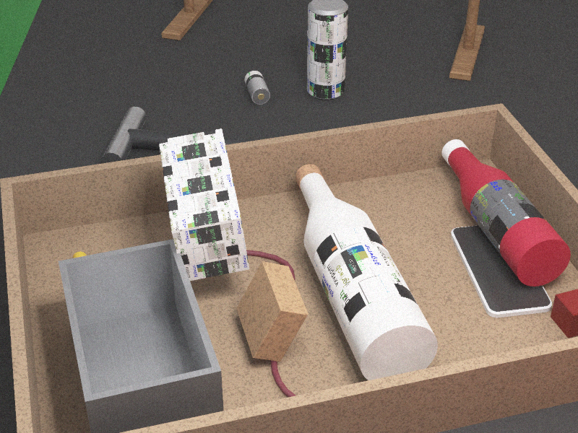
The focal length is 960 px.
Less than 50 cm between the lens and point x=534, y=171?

No

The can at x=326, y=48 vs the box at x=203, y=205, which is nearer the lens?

The box

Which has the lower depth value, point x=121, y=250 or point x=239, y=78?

Point x=121, y=250

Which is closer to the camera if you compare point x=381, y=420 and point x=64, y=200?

Point x=381, y=420

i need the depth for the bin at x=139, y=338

95.6 cm

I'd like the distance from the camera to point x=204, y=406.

83.0 cm

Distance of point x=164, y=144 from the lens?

99.4 cm

